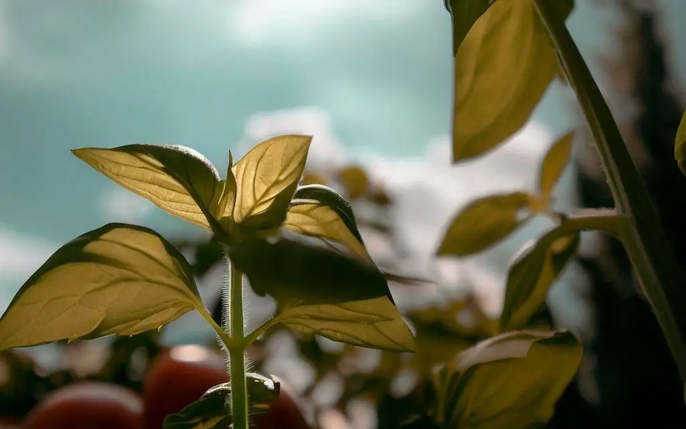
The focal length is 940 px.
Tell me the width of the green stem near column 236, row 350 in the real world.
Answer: Close to 4 mm.
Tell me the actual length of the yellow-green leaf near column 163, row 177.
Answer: I'd guess 36 mm.
